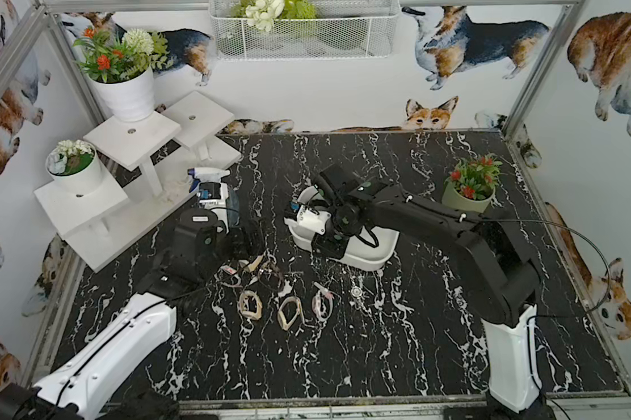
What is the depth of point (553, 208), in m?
1.105
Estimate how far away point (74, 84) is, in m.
1.084
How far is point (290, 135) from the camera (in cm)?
125.6
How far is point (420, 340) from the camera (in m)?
0.865
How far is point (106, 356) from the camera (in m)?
0.485
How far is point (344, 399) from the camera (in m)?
0.802
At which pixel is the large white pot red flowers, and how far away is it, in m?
(120, 70), 0.861 m
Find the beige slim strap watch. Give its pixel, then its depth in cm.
(286, 324), 85.7 cm
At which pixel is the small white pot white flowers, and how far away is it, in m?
(74, 165), 0.859 m
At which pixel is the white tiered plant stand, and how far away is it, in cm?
(151, 160), 101.3 cm
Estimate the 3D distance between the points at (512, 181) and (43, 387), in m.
1.115
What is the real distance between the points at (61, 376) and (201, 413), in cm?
41.4
